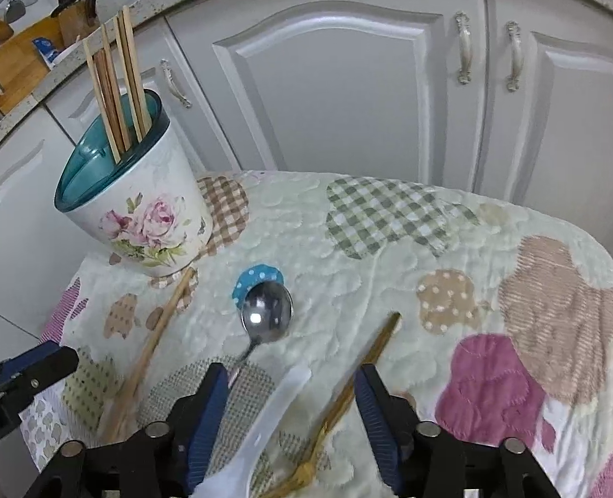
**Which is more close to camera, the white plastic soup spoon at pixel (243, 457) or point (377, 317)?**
It's the white plastic soup spoon at pixel (243, 457).

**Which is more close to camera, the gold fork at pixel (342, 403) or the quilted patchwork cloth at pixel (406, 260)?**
It's the gold fork.

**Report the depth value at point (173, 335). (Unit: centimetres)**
21.6 centimetres from the camera.

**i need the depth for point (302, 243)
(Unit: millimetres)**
Point (302, 243) sits about 243 millimetres away.

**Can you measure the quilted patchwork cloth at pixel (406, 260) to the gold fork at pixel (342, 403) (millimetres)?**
I'd say 109 millimetres.

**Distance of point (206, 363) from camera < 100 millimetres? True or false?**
false

